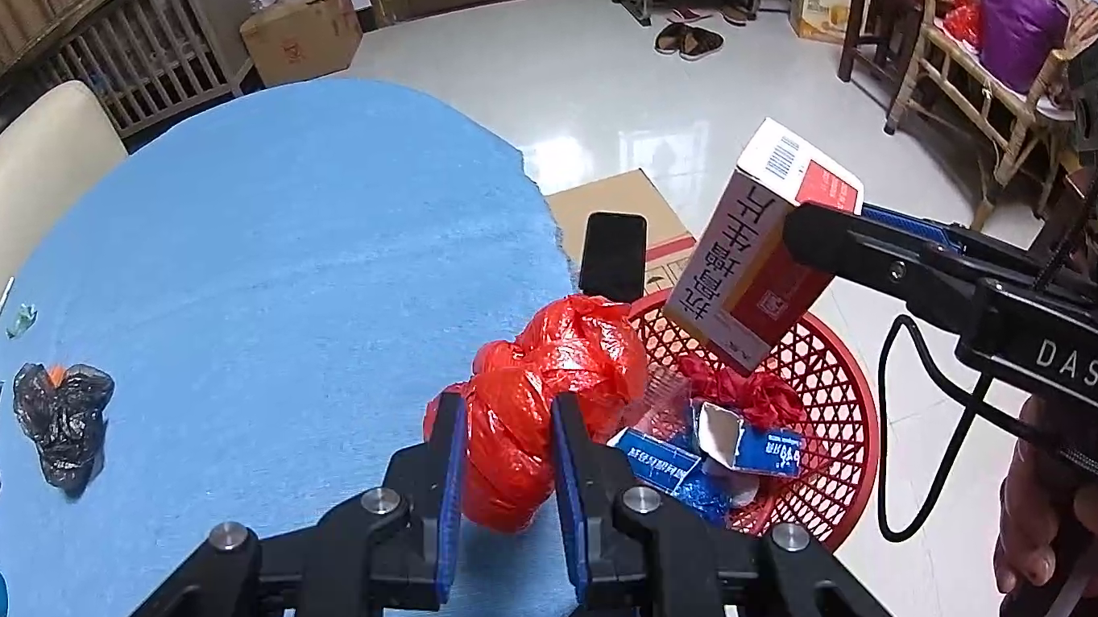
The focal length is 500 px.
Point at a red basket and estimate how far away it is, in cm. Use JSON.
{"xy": [826, 500], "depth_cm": 28.6}
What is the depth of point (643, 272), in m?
0.554
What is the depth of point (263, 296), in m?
0.382
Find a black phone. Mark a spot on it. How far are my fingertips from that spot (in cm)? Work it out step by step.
Where the fingertips would meet: pixel (500, 410), depth ≈ 13.1 cm
Black phone: pixel (612, 267), depth ≈ 56.3 cm
Forward = object depth - fingertip depth = 56.3 - 13.1 = 43.2 cm
Right of the fingertips ≈ 12.8 cm
Down from the fingertips ≈ -5.1 cm
Straight-line distance = sqrt(forward^2 + right^2 + down^2) = sqrt(43.2^2 + 12.8^2 + (-5.1)^2) = 45.3 cm
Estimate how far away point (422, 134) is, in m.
0.489
